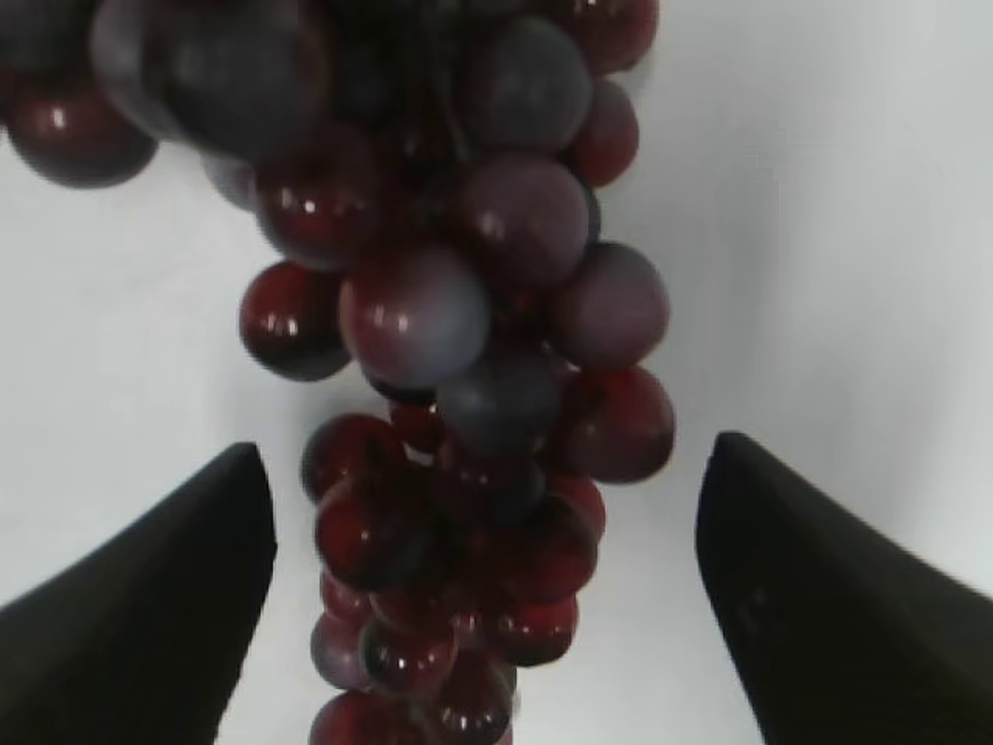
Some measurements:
State the up/down offset of the grape at pixel 525,89 from the gripper's pointing line in the gripper's frame. Give it in cm. Around 6.3 cm up, I think.
How far across, left or right, is the grape at pixel 525,89 from the jaws, in cm? It's 0.4 cm right.
